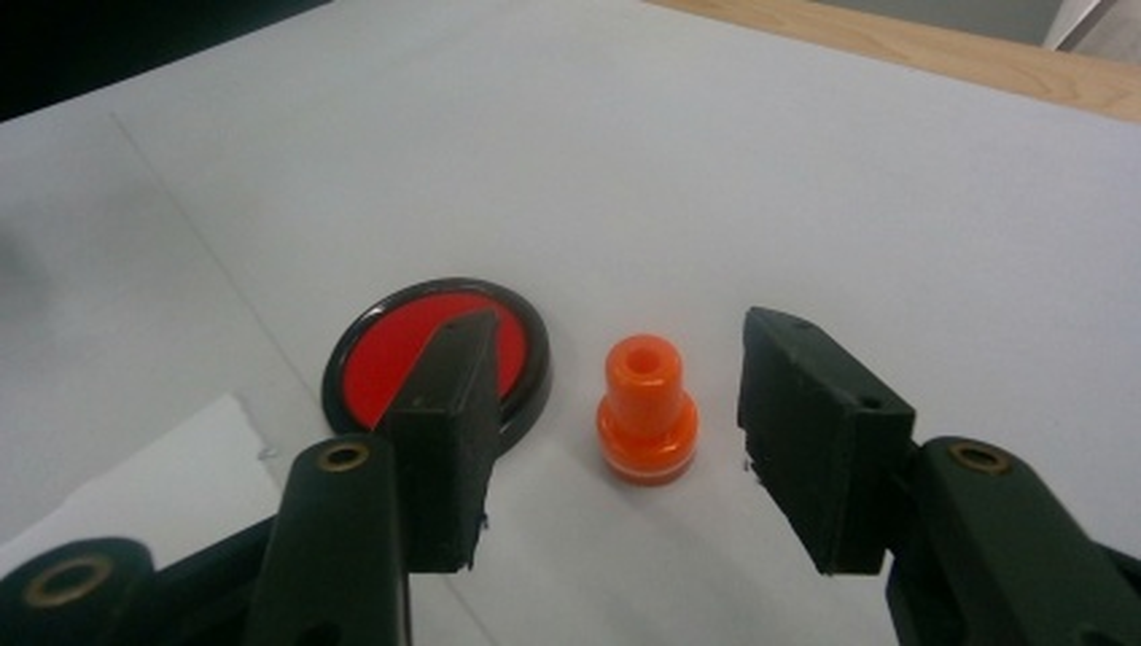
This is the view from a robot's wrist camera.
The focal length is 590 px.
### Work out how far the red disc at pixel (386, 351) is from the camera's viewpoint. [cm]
Roughly 18.0 cm.

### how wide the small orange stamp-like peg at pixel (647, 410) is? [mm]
Roughly 25 mm.

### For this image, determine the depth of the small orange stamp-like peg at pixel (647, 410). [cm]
Roughly 13.7 cm.

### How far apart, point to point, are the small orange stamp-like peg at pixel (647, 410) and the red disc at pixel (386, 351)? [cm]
Roughly 8.7 cm.

